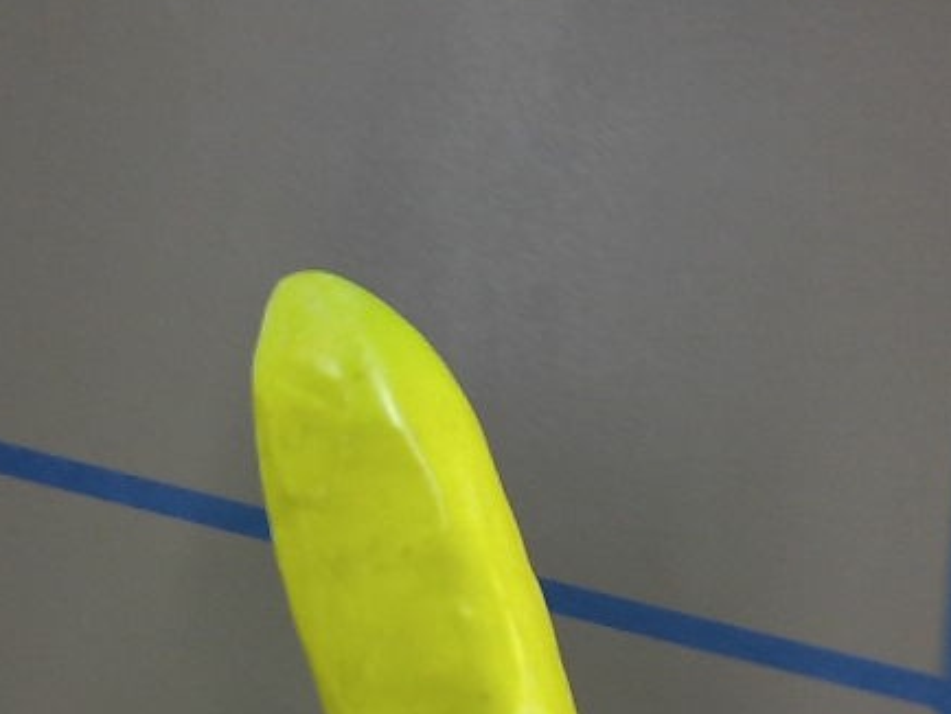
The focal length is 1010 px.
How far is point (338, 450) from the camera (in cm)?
15.4
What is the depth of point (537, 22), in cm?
36.4
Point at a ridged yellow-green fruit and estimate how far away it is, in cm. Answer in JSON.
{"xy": [424, 625], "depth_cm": 14.9}
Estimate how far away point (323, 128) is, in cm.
35.2
